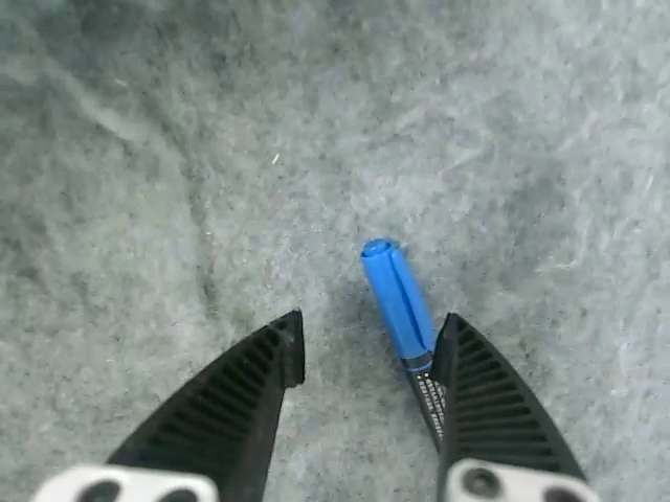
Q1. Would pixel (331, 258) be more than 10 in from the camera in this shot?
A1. no

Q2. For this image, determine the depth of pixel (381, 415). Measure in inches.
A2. Depth: 6.7 in.

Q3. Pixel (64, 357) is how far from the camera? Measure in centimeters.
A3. Looks like 14.7 cm.

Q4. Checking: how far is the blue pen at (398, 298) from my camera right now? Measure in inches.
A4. 6.0 in or so.

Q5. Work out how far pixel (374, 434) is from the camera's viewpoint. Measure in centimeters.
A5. Maybe 17.2 cm.

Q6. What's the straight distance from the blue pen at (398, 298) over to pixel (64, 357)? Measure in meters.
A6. They're about 0.106 m apart.

